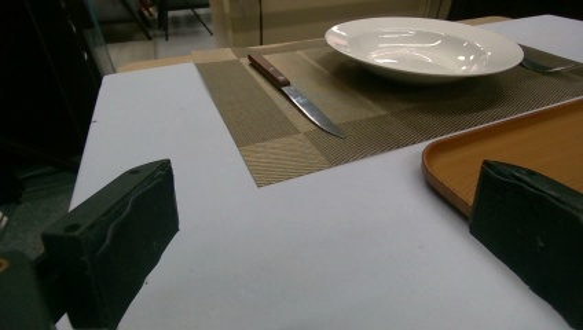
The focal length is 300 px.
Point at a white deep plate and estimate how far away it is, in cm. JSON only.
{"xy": [422, 46], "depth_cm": 39.9}
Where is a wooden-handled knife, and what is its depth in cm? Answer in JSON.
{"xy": [296, 95], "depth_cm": 31.0}
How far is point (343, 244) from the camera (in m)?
0.17
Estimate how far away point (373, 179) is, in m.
0.21
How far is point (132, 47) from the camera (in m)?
2.66
